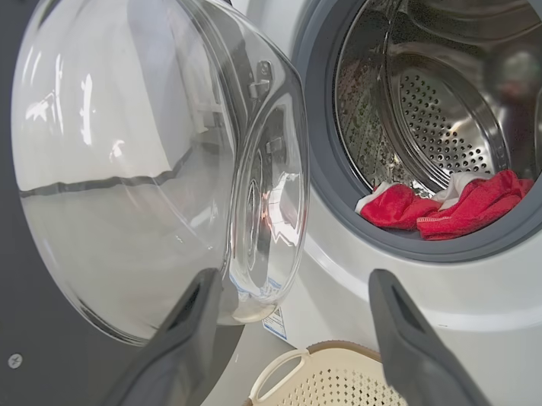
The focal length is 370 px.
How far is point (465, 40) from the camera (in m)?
0.611
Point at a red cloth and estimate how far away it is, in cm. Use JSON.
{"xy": [491, 195], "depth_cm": 41.1}
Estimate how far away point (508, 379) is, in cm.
38.9
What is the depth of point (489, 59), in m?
0.607
